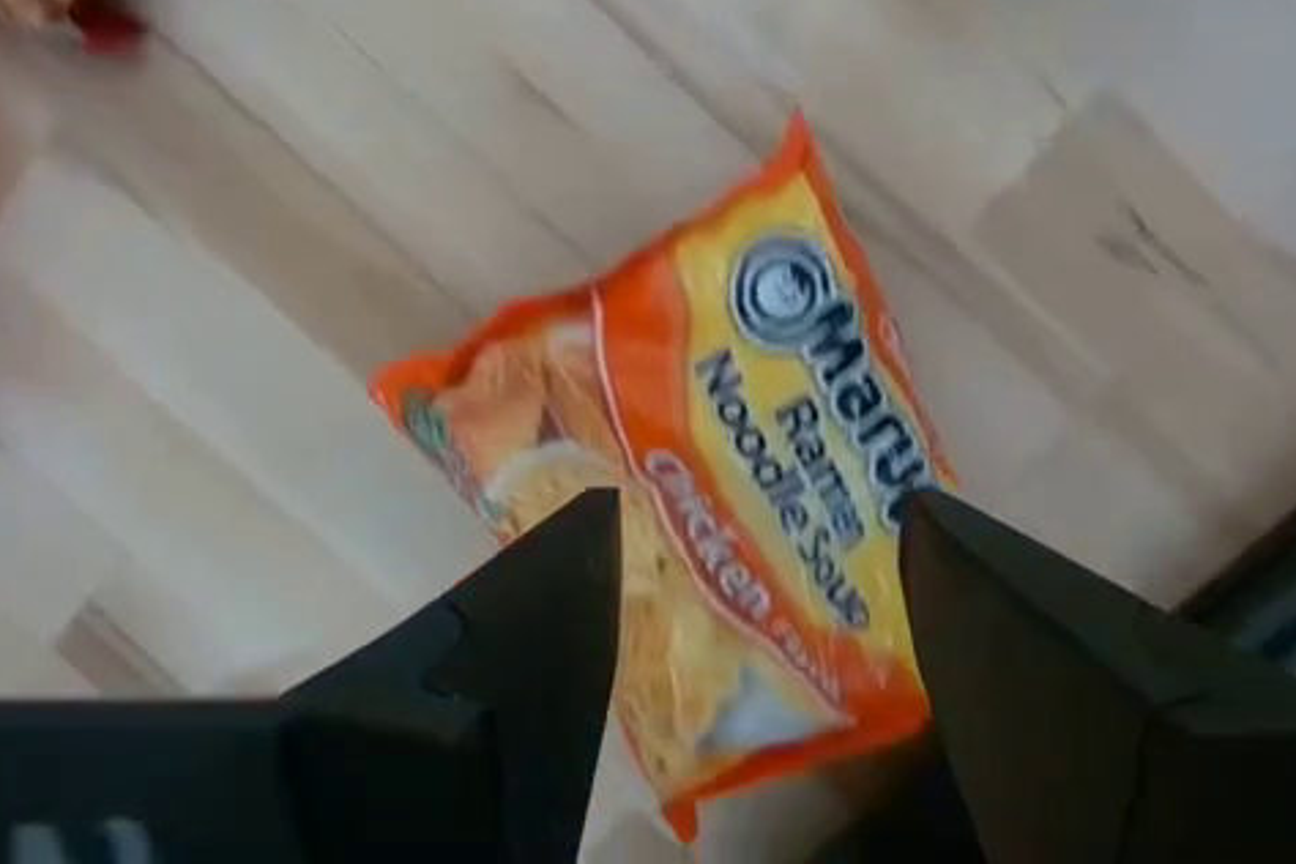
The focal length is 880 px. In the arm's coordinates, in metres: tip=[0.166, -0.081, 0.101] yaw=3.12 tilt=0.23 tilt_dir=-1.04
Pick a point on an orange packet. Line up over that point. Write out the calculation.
Orange packet: at (693, 384)
Going straight down, the gripper lands at: (776, 415)
Offset right in the picture ≈ -0.017 m
Offset up in the picture ≈ 0.006 m
Picture right, in the arm's axes = (cos(yaw), sin(yaw)) = (cos(3.12), sin(3.12)) = (-1.000, 0.022)
Picture up, in the arm's axes = (-sin(yaw), cos(yaw)) = (-0.022, -1.000)
Move = offset right × picture right + offset up × picture up = -0.017 × (-1.000, 0.022) + 0.006 × (-0.022, -1.000) = (0.017, -0.006) m
Goal = tip + move = (0.166, -0.081) + (0.017, -0.006) = (0.183, -0.087) m
Distance to move = √(0.017² + (-0.006)²) = 0.018 m
Lined up to begin with (within 0.02 m)? 0.018 < 0.02, so yes
